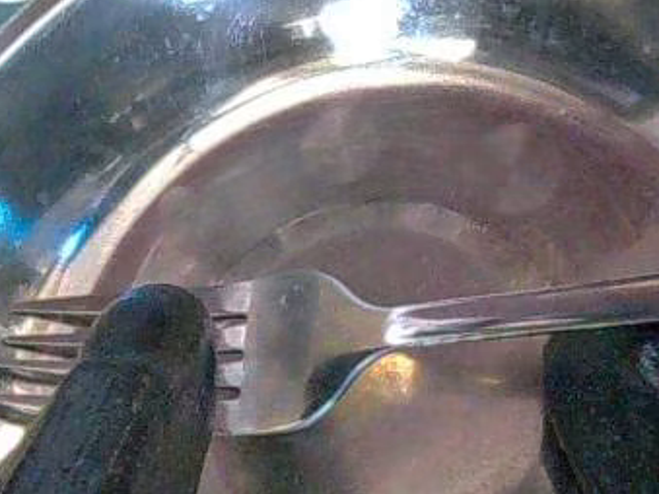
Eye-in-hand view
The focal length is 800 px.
estimated depth of point (x=8, y=382): 14 centimeters
farther of point (x=426, y=205) and point (x=265, y=362): point (x=426, y=205)
point (x=208, y=90) → point (x=78, y=176) length: 3 centimeters
